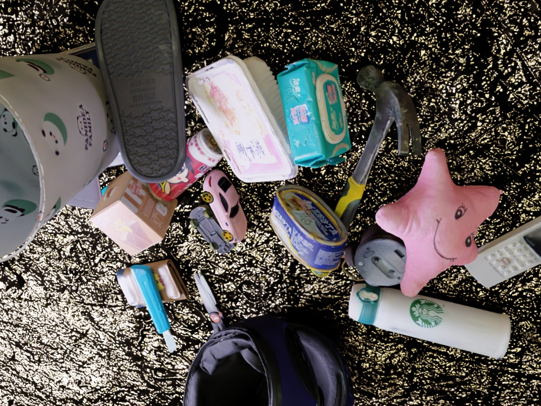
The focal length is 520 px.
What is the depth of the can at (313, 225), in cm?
72.9
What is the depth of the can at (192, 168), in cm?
78.7
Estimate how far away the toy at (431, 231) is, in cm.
67.2
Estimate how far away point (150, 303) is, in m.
0.935
